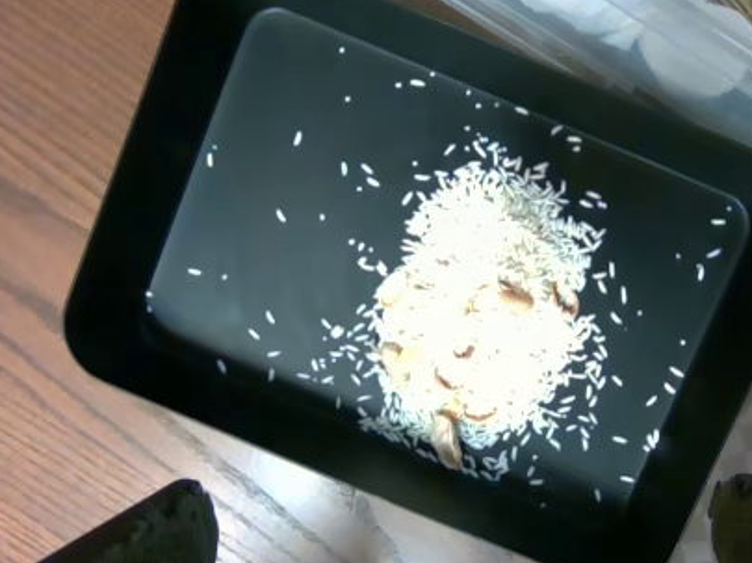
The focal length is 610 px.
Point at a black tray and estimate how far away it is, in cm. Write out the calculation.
Position in the image: (286, 43)
Edge pixels: (125, 144), (745, 395)
Span in pixels = sqrt((745 - 125)**2 + (395 - 144)**2) = 669 px
Actual span ~ 27.5 cm
Distance = focal length * actual span / span in pixels = 610 * 27.5 / 669 = 25.1 cm
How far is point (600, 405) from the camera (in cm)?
28.2
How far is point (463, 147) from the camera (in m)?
0.275
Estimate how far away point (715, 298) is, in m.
0.277
